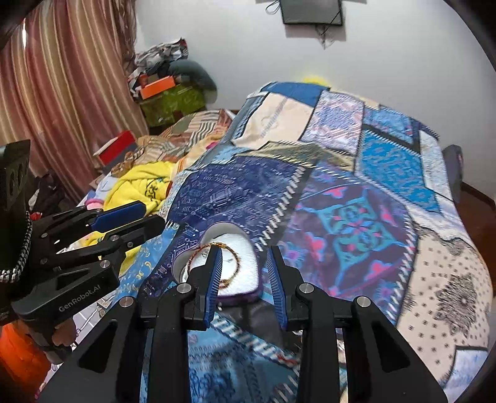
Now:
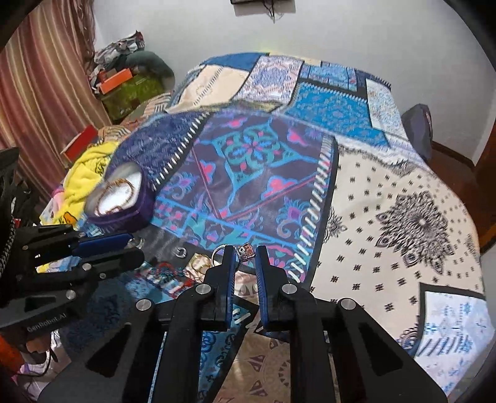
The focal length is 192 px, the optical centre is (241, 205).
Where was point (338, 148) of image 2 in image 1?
[415, 228]
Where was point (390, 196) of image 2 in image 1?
[446, 276]
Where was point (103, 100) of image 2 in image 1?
[141, 104]
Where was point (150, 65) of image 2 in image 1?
[193, 76]
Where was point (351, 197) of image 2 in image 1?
[422, 278]
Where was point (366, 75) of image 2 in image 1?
[419, 125]
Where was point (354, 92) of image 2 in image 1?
[410, 145]
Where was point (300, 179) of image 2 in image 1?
[393, 263]
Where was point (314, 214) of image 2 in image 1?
[398, 293]
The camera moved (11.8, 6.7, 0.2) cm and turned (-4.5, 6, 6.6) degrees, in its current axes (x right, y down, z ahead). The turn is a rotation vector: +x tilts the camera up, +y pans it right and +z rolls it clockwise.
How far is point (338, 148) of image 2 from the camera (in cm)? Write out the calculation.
Match in image 1: (415, 228)
Lens distortion: too large to triangulate
Depth by eye ~ 22.3 cm
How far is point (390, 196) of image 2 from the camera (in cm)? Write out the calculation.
Match in image 1: (446, 276)
Lens distortion: too large to triangulate
Depth by eye ~ 17.2 cm
